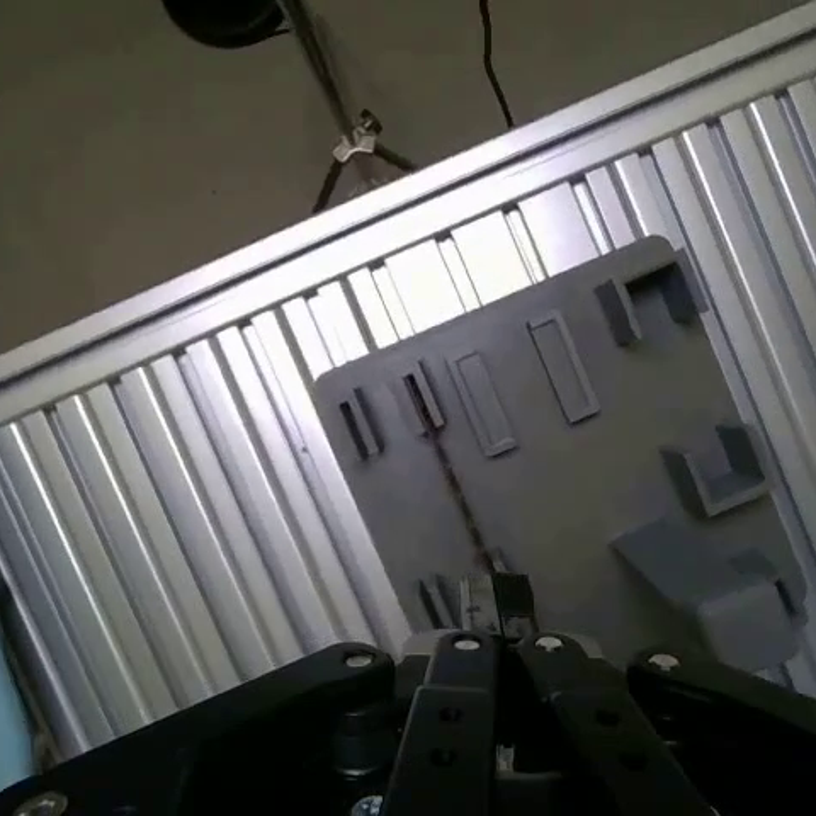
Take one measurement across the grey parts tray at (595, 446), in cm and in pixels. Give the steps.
Physical size ~ 20.0 cm
Edges: (394, 584), (753, 433)
Apparent size = sqrt((753 - 394)**2 + (584 - 433)**2) = 389 px
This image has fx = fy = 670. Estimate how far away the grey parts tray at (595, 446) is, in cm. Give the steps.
Distance from the camera = focal length * physical size / apparent size = 670 * 20.0 / 389 = 34.4 cm
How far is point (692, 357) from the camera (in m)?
0.359
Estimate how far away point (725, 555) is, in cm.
36.3
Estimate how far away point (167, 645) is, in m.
0.374
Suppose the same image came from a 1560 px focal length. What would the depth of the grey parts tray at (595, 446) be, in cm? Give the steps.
Distance from the camera = focal length * physical size / apparent size = 1560 * 20.0 / 389 = 80.2 cm
